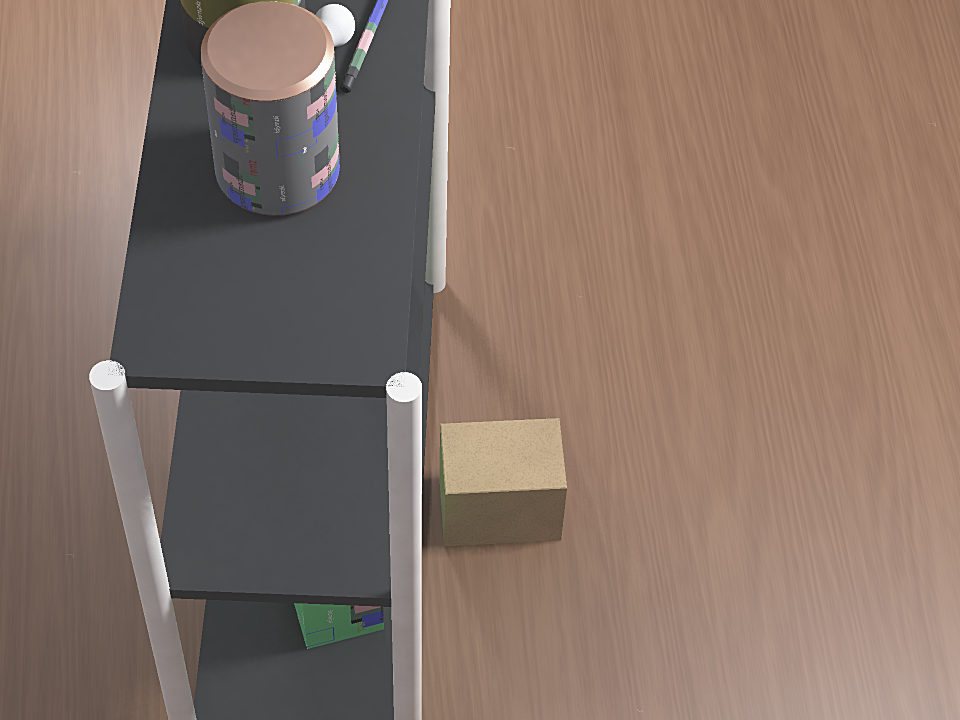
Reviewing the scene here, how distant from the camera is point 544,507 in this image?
5.508 feet

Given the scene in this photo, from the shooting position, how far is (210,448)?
1.457 metres

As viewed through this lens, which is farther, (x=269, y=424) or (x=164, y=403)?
(x=164, y=403)

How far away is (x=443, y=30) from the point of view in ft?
5.210

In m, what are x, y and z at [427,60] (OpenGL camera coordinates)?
(-0.040, 0.227, -1.617)

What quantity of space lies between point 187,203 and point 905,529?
0.747 meters

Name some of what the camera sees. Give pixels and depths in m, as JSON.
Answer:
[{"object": "can", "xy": [272, 107], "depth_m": 1.167}]

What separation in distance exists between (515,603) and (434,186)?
34.5 centimetres

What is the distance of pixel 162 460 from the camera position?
176.0 cm

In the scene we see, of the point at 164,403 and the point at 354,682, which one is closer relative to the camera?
the point at 354,682

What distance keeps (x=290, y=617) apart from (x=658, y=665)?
291mm

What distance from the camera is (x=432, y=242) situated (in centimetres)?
180.2

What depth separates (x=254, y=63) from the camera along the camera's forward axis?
3.845 ft

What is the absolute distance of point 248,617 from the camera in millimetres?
1667

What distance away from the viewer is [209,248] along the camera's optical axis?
123.7 cm

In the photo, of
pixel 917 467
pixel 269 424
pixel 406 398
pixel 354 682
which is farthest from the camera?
pixel 917 467

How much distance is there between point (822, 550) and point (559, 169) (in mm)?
443

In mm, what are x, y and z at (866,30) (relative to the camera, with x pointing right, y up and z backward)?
(372, 317, -2048)
